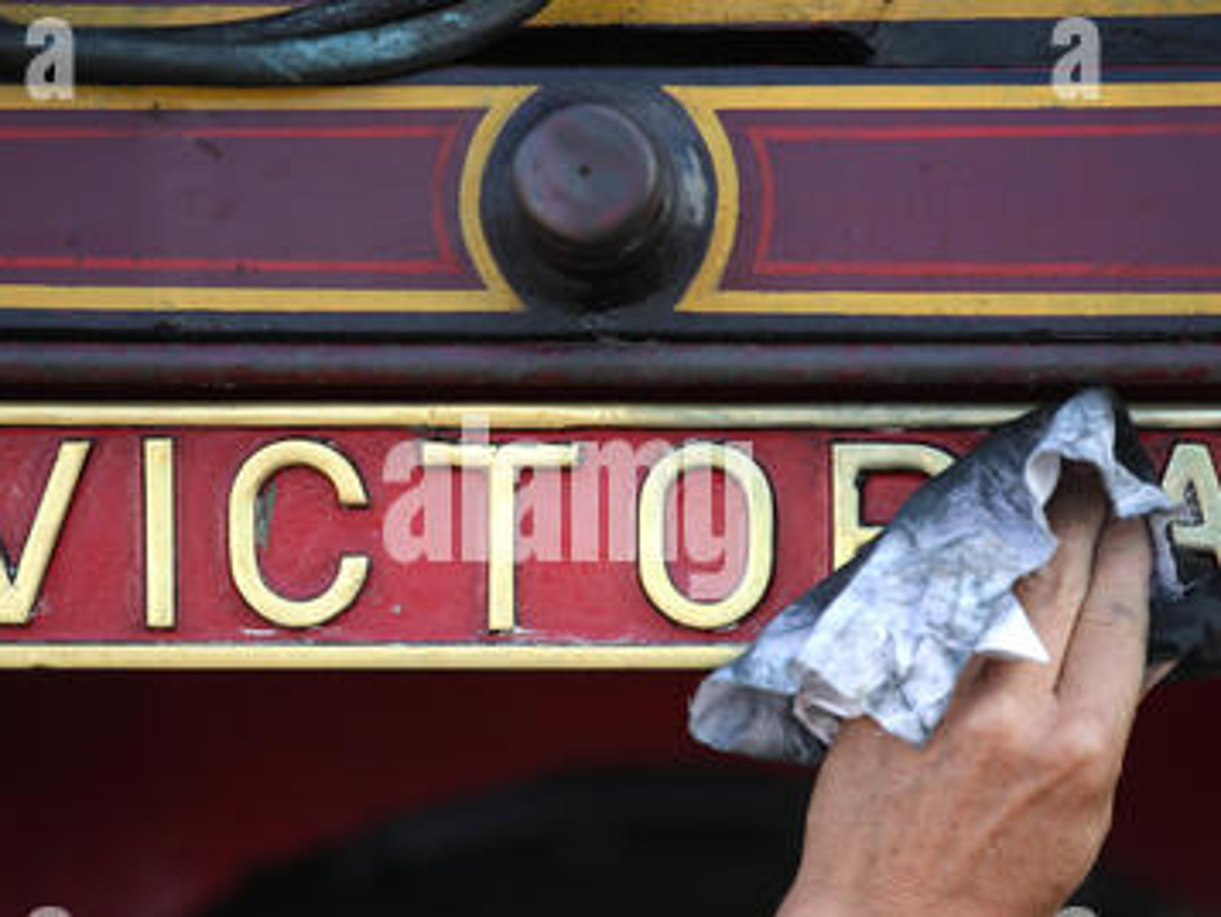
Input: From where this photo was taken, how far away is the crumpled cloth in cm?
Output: 85.7 cm
